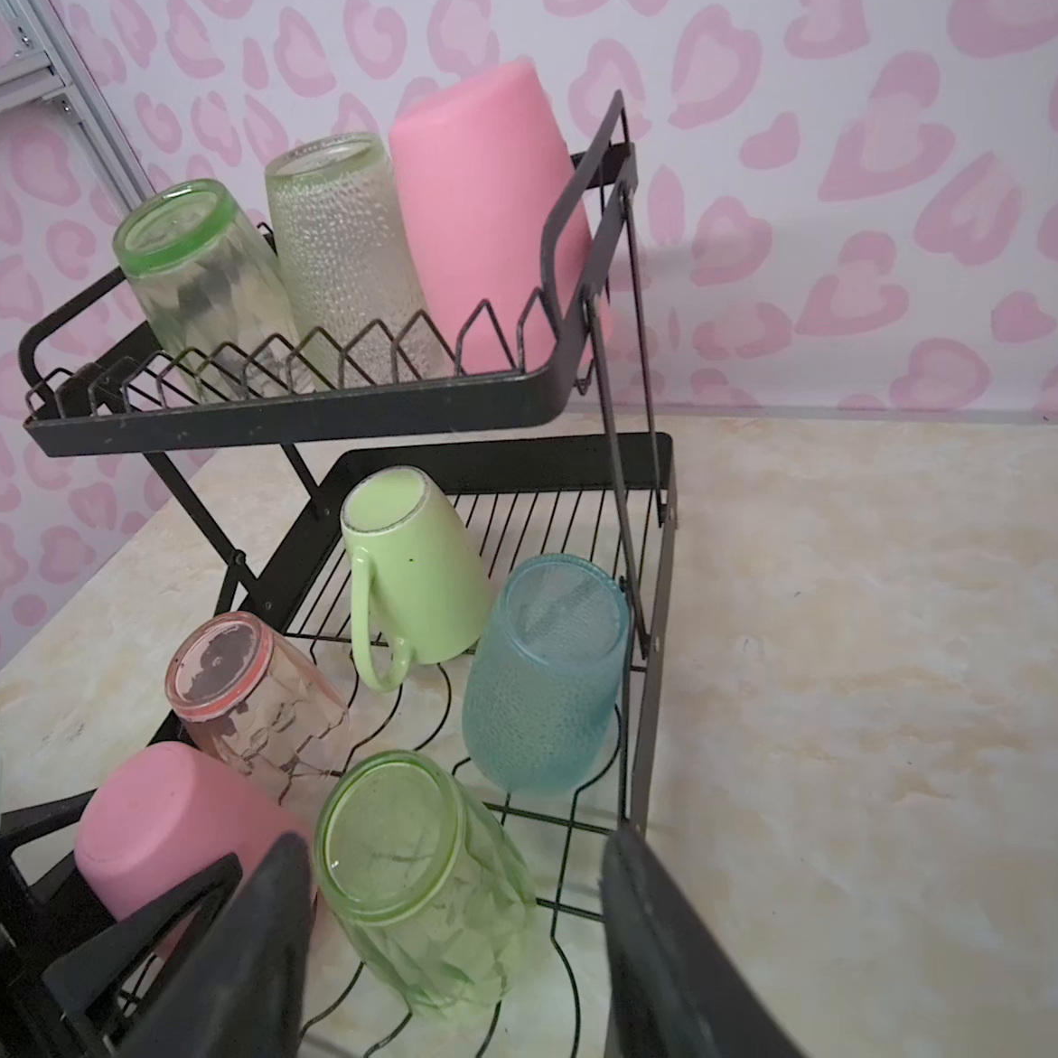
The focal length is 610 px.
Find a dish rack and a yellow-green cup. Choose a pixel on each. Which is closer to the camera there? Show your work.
Dish rack: at (547, 495), depth ≈ 49.6 cm
Yellow-green cup: at (421, 589), depth ≈ 36.3 cm
Compare the depths: 36.3 < 49.6
Closer to the camera: yellow-green cup
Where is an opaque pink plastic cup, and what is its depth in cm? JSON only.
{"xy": [475, 145], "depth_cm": 21.4}
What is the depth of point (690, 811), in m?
0.316
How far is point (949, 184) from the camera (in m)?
0.384
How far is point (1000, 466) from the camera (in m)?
0.398
